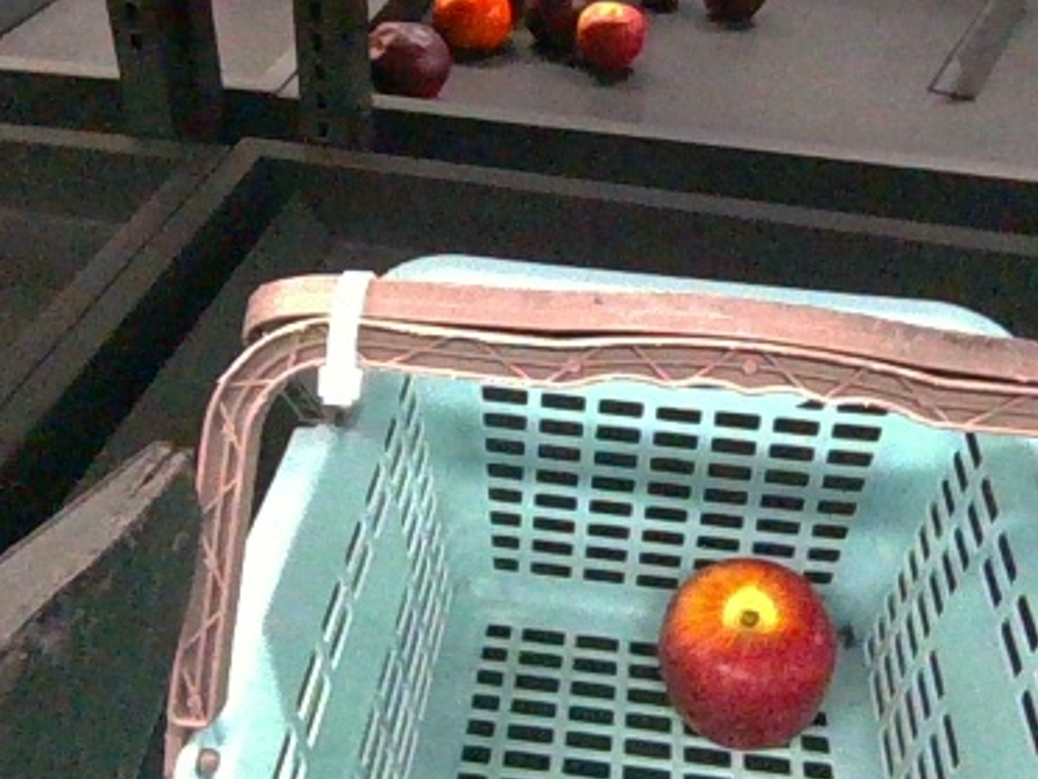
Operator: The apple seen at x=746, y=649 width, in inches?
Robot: The apple seen at x=746, y=649: about 3.1in.
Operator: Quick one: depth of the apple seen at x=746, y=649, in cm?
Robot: Around 50.3cm.
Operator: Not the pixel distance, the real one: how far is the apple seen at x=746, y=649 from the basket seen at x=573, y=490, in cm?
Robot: About 11.3cm, straight-line.
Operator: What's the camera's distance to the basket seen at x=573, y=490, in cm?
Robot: Approximately 56.1cm.
